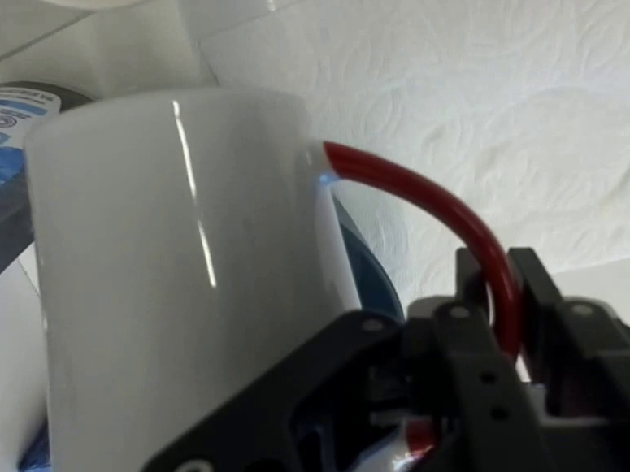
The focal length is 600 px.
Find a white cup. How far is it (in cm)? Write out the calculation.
Pixel: (194, 270)
Opposite edges: (42, 303), (351, 276)
Size in the image = √((351 − 42)² + (303 − 276)²) = 310 px
True size ≈ 7.1 cm
Depth = focal length × true size / size in the image = 600 × 7.1 / 310 = 13.7 cm
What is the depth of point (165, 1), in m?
0.273
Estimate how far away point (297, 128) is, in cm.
15.1
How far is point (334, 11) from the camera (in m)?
0.267
